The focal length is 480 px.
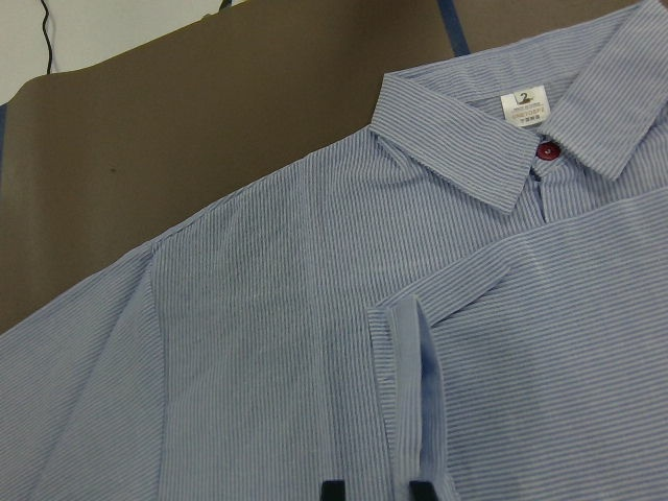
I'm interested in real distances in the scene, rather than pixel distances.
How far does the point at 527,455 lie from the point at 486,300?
7.9 centimetres

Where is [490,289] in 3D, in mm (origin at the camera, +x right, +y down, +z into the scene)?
(85, 22, 266)

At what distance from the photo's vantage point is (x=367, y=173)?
0.312 meters

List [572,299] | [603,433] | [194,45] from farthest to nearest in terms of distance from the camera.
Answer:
[194,45]
[572,299]
[603,433]

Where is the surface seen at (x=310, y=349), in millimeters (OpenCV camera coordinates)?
(-15, 60, 289)

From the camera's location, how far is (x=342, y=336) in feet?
0.937

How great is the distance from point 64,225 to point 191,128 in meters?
0.128

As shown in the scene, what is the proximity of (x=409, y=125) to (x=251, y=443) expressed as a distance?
0.719 feet

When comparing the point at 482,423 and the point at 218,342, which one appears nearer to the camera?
the point at 482,423

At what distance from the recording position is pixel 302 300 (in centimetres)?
30.1

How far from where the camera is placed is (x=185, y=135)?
37.3 cm

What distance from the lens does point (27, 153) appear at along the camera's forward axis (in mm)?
420

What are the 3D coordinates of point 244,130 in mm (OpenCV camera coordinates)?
(-67, -87, 357)

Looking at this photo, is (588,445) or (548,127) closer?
(588,445)

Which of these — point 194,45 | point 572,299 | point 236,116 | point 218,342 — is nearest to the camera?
point 572,299

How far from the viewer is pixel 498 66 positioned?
0.311m

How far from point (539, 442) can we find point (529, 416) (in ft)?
0.039

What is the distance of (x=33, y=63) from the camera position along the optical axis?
24.67 inches

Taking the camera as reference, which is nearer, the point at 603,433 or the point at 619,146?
the point at 603,433

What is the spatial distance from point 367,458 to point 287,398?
5.8 cm

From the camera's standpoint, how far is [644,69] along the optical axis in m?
0.275

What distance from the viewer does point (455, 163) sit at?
29.6 cm

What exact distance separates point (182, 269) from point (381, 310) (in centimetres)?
14.5
